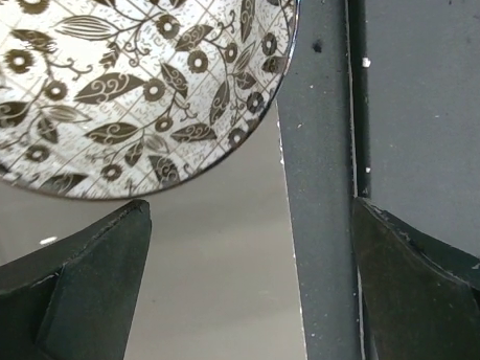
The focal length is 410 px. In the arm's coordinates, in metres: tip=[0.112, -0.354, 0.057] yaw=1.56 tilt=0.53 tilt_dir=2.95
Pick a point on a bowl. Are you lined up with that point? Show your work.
Bowl: at (100, 48)
Going straight down, the gripper lands at: (240, 163)
Error right in the picture ≈ -0.054 m
Error up in the picture ≈ 0.055 m
Picture right, in the arm's axes = (cos(yaw), sin(yaw)) = (cos(1.56), sin(1.56)) = (0.011, 1.000)
Picture up, in the arm's axes = (-sin(yaw), cos(yaw)) = (-1.000, 0.011)
Move = error right · picture right + error up · picture up = -0.054 · (0.011, 1.000) + 0.055 · (-1.000, 0.011) = (-0.056, -0.053) m
New position = tip + move = (0.112, -0.354) + (-0.056, -0.053) = (0.056, -0.407) m
Distance to move = √((-0.056)² + (-0.053)²) = 0.077 m
Lined up (within 0.02 m)? 0.077 ≥ 0.02, so no
